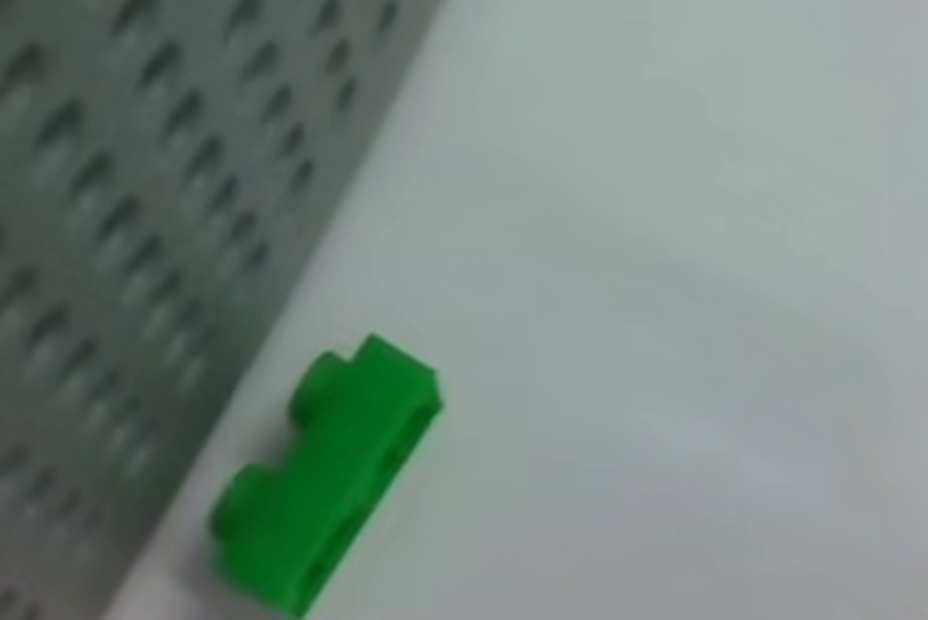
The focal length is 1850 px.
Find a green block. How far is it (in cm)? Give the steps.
Position in the image: (291, 523)
Edges: (242, 588), (398, 351)
Apparent size = √((398 - 242)² + (588 - 351)²) = 284 px
Actual size ≈ 3.1 cm
Distance = focal length × actual size / apparent size = 1850 × 3.1 / 284 = 20.2 cm
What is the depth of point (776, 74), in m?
0.24
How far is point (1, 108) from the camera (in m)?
0.12
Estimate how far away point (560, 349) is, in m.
0.23
